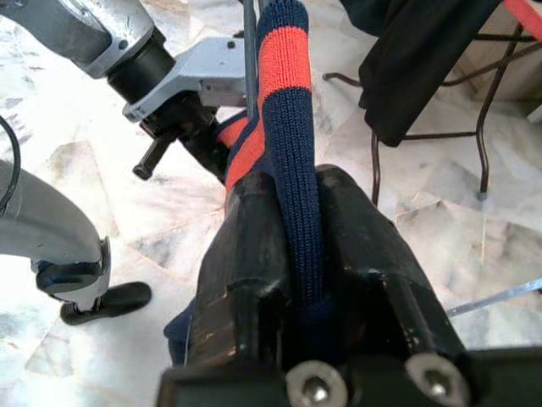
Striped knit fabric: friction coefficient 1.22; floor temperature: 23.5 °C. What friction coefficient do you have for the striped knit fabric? The striped knit fabric's friction coefficient is 1.22.
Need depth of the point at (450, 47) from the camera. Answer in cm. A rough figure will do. 54 cm.
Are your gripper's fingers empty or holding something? Holding something
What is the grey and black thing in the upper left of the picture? Part of a robotic arm
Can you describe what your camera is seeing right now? A black gripper is holding a navy knitted fabric with orange-red stripes above a pale marble-patterned floor, with grey robotic equipment on the left and metal furniture legs on the right.
